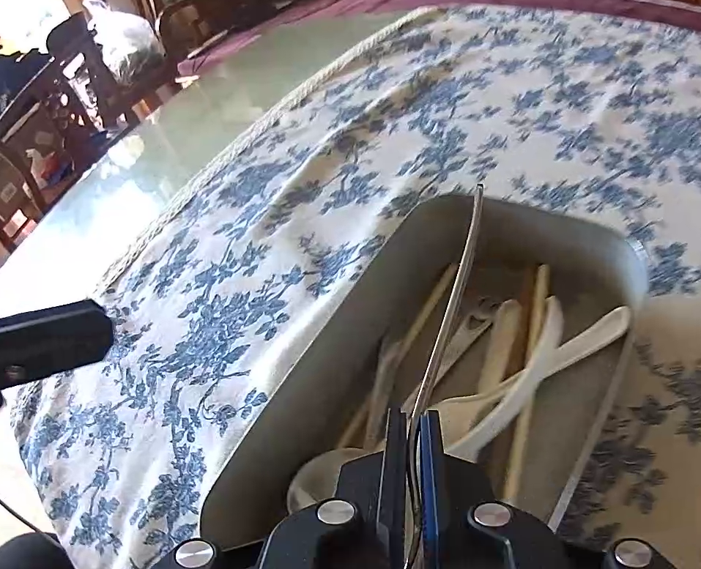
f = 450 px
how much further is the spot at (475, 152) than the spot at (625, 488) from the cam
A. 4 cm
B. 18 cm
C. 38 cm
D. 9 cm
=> B
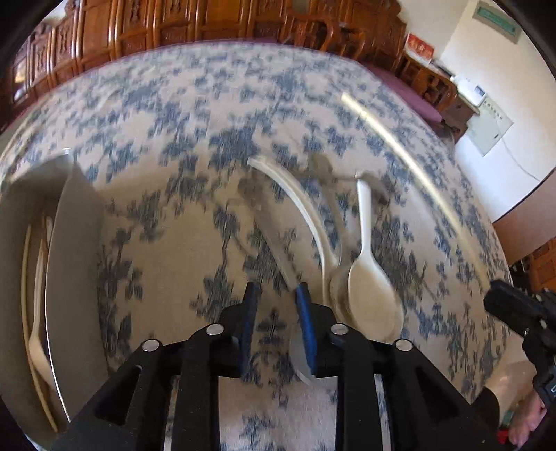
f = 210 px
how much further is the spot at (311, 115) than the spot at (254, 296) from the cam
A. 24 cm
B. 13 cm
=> B
